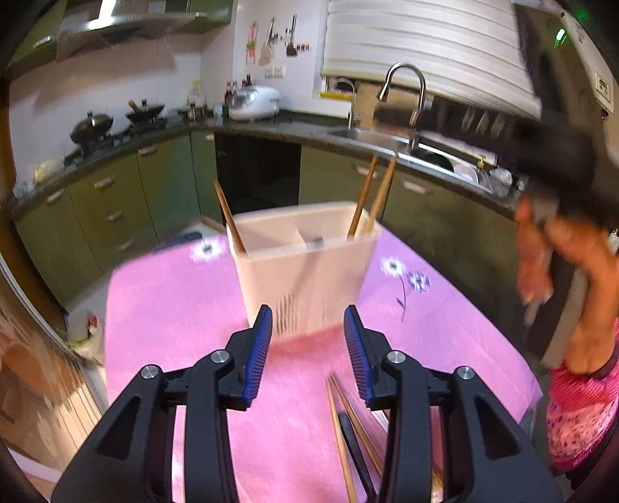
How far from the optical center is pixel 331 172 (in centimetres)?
93.7

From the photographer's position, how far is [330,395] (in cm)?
24.2

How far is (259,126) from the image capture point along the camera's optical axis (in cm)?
110.2

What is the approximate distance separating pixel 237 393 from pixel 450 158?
4.281ft

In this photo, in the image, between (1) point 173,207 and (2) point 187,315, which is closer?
(2) point 187,315

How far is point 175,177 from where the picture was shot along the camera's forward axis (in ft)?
4.479

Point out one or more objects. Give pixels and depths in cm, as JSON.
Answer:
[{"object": "white divided utensil holder", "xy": [305, 266], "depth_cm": 21.4}, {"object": "pink-clothed table", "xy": [166, 309], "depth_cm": 31.3}]

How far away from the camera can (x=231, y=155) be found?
120.3 centimetres

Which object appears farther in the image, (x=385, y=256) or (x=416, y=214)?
(x=416, y=214)

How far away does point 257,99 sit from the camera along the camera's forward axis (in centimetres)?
113.9

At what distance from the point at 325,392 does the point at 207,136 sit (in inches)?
57.38

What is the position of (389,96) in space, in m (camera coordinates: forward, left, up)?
(1.094, -0.470, 0.903)

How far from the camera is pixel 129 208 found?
1141mm

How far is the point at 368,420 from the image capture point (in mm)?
219

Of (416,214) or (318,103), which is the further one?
(318,103)

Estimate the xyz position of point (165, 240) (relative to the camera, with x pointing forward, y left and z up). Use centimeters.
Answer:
(150.7, 103.3, 9.8)

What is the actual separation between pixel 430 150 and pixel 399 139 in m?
0.207

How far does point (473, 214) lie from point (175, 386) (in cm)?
90.1
